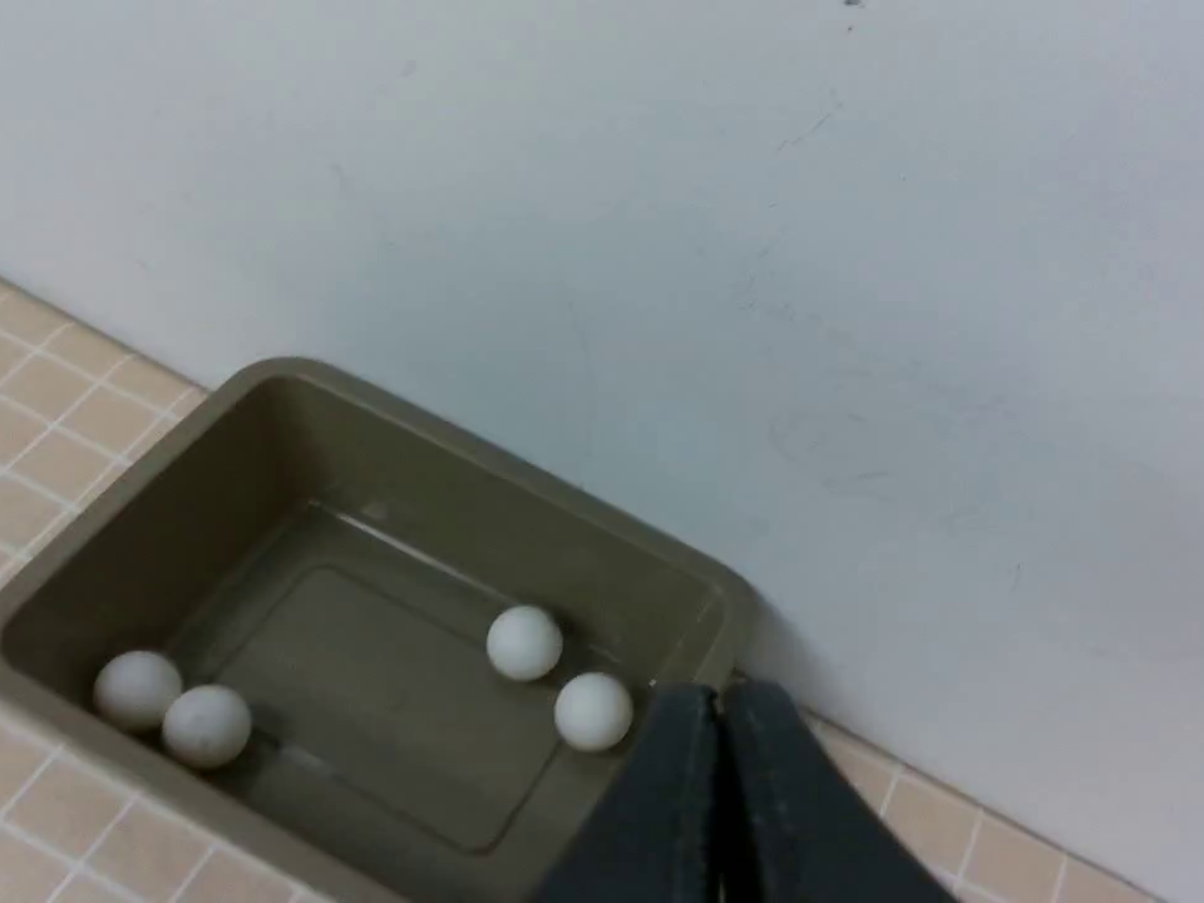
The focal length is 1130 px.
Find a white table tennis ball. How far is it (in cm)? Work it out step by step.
Position in the image: (136, 685)
Edges: (103, 667), (167, 709)
Size in the image = √((167 - 103)² + (709 - 667)²) = 77 px
Physical size ≈ 3.7 cm
Depth = focal length · physical size / size in the image = 1130 · 3.7 / 77 = 54.3 cm
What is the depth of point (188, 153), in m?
0.53
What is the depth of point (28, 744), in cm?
56.5
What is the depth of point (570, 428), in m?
0.55
